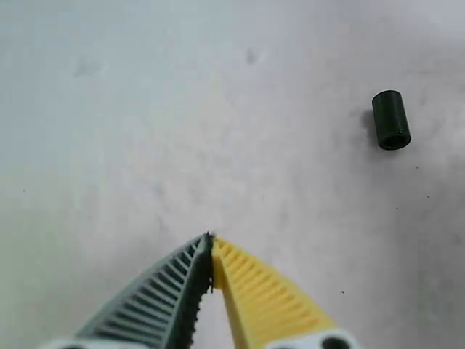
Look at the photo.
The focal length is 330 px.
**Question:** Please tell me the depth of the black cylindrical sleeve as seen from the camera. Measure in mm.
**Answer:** Looks like 198 mm.

